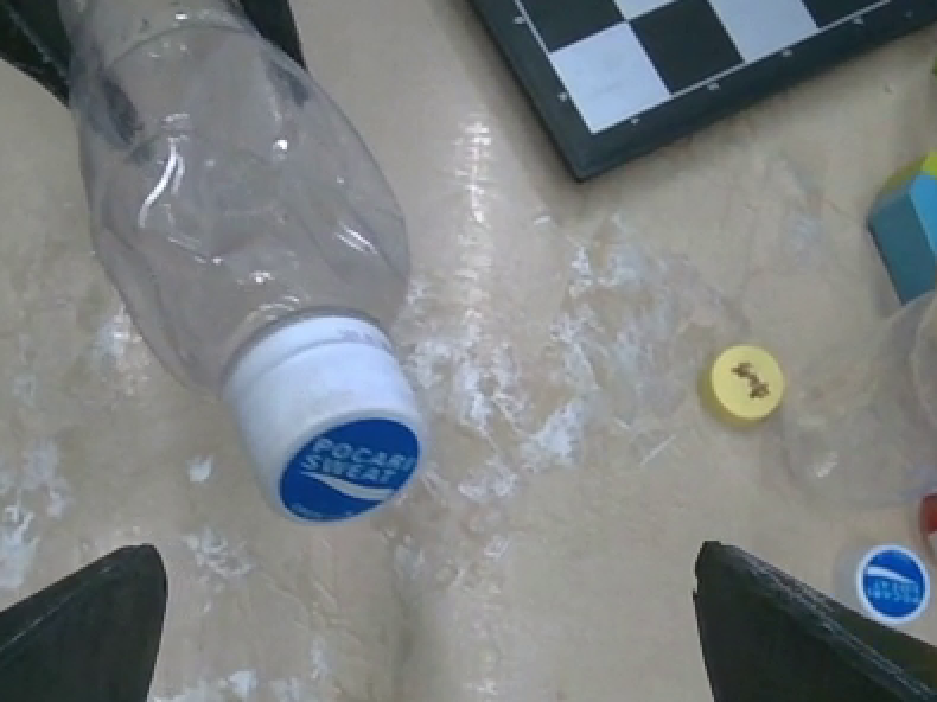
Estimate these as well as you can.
In the photo, does the white cap near (319, 394) lie right or left of the yellow cap near (741, 383)? left
If the robot picked up the white cap near (319, 394) and set it down at the yellow cap near (741, 383), would the object move farther from the camera or closer to the camera? farther
